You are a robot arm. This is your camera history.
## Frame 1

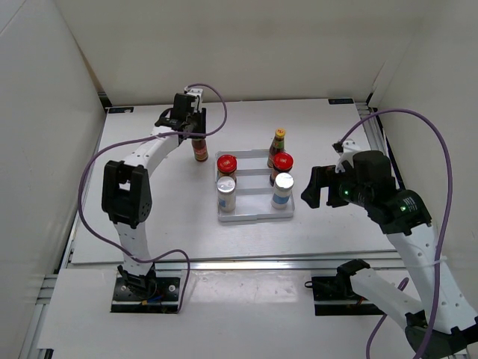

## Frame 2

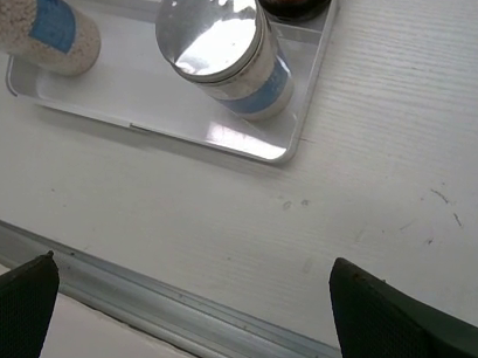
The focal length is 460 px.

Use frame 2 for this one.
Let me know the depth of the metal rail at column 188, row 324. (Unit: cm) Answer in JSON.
{"estimate_cm": 41.9}
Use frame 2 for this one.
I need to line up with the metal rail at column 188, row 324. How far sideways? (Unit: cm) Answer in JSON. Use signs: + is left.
{"left_cm": 1.6}
